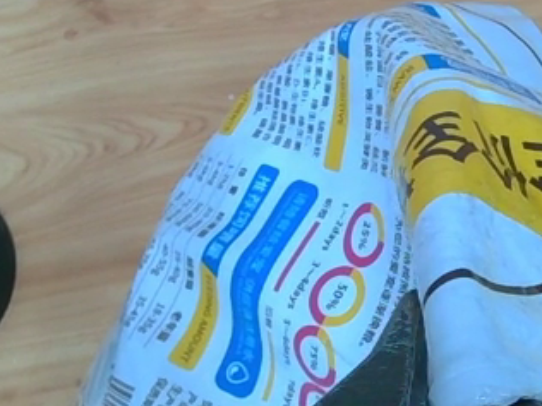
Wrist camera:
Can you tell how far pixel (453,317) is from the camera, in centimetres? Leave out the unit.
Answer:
11.0
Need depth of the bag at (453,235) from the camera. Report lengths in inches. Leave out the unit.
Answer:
4.9
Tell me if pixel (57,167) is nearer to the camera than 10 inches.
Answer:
Nope
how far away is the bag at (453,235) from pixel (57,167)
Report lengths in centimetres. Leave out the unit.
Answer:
35.6
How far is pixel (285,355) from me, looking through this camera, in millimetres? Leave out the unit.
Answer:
162
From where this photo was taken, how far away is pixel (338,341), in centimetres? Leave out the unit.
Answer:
15.4
